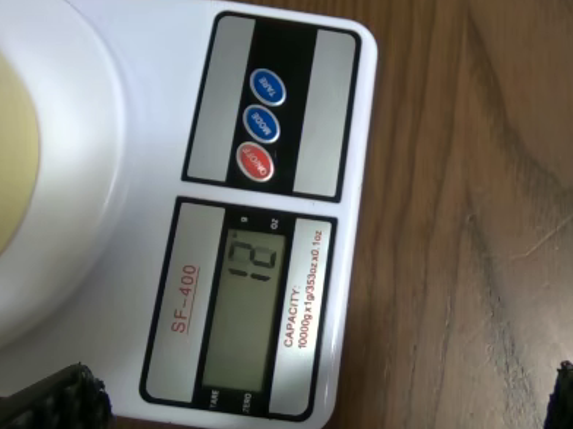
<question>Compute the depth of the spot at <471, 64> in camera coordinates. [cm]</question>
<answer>about 18.7 cm</answer>
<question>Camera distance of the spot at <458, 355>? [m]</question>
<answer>about 0.160 m</answer>
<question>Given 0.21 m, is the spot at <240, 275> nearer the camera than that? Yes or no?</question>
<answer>yes</answer>
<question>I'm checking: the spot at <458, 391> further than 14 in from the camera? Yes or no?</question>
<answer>no</answer>
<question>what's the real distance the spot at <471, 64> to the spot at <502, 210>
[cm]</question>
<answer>about 6.1 cm</answer>
